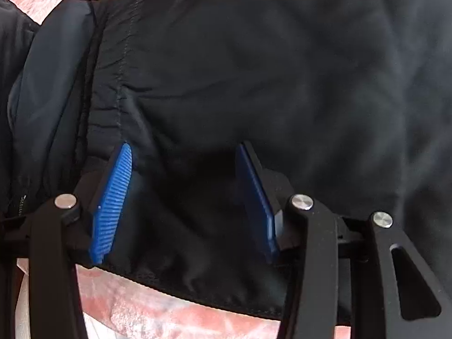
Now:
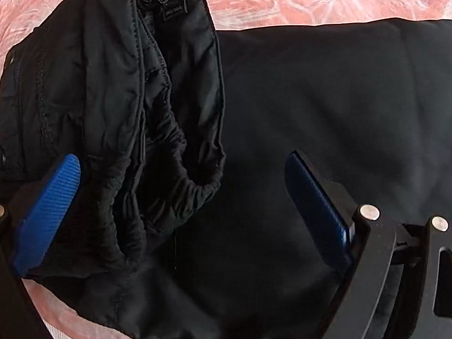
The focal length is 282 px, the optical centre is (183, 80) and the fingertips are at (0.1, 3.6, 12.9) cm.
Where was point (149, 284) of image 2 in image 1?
[139, 208]
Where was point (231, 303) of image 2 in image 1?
[219, 219]
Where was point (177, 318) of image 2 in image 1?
[167, 242]
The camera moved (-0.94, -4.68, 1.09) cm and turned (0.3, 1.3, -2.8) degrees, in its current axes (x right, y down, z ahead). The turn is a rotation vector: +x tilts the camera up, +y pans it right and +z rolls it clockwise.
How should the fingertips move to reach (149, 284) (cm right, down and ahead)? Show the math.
In image 1: (139, 208)
Lens distortion: too large to triangulate
Depth ≈ 14.0 cm
Right of the camera ≈ -2.1 cm
Down from the camera ≈ 12.6 cm
Offset = (right, down, depth) − fingertips = (-2.1, 12.6, 14.0) − (0.1, 3.6, 12.9) = (-2.2, 9.0, 1.1) cm
Between the fingers? no
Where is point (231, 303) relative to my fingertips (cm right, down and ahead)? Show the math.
In image 1: (219, 219)
Lens distortion: too large to triangulate
Depth ≈ 12.1 cm
Right of the camera ≈ 2.7 cm
Down from the camera ≈ 12.6 cm
Offset = (right, down, depth) − fingertips = (2.7, 12.6, 12.1) − (0.1, 3.6, 12.9) = (2.6, 9.0, -0.8) cm
Between the fingers? no
